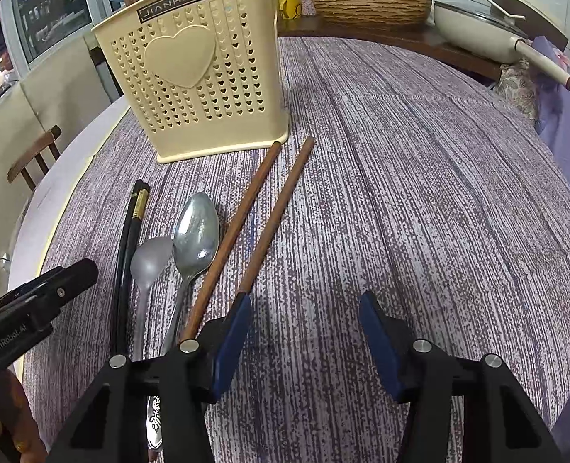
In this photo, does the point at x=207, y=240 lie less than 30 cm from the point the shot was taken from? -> Yes.
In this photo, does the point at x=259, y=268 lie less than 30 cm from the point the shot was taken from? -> Yes.
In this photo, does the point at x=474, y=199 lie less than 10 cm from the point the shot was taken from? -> No.
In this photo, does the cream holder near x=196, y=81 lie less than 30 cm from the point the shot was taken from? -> Yes.
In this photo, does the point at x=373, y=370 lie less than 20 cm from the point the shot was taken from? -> Yes.
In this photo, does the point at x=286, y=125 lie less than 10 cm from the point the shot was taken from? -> No.
